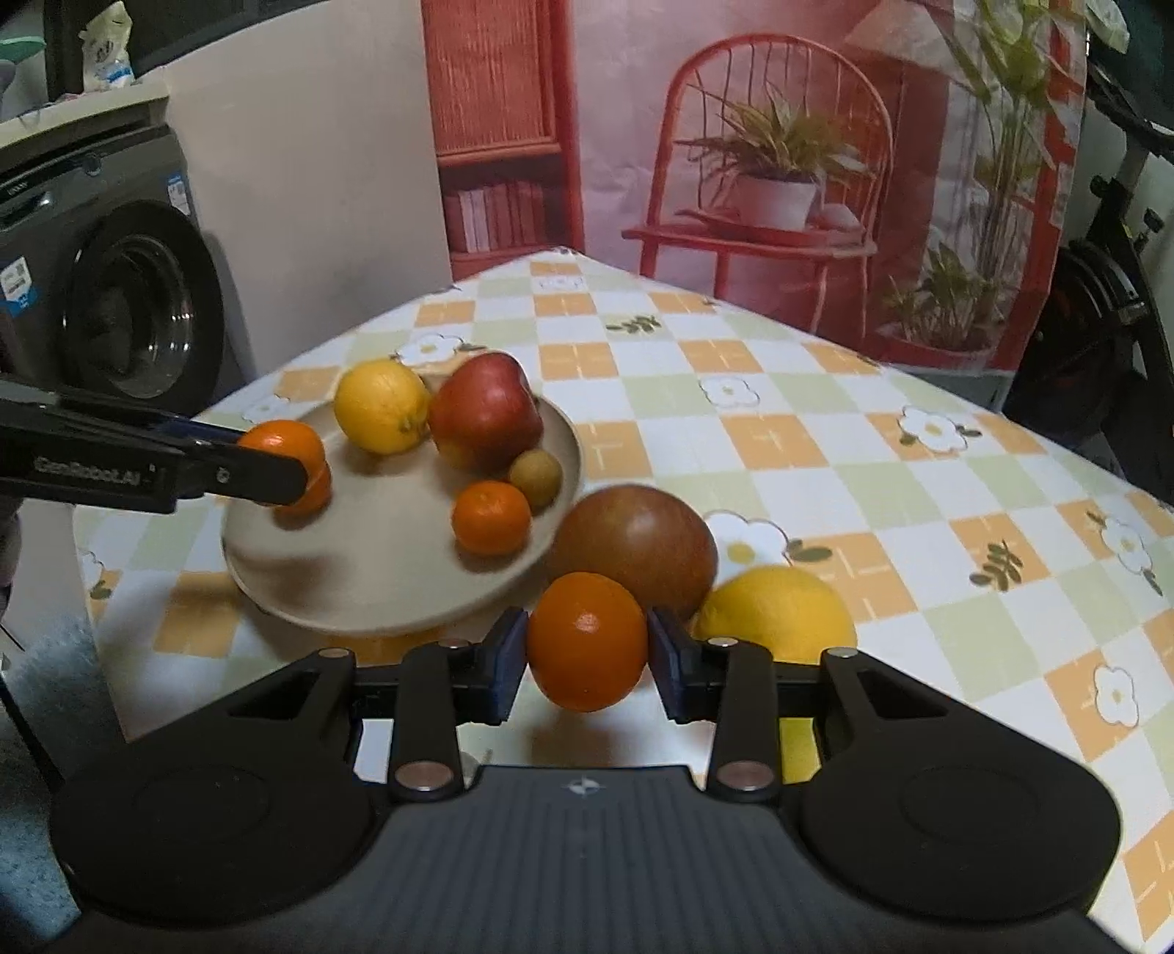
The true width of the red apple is 0.055 m.
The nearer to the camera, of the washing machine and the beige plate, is the beige plate.
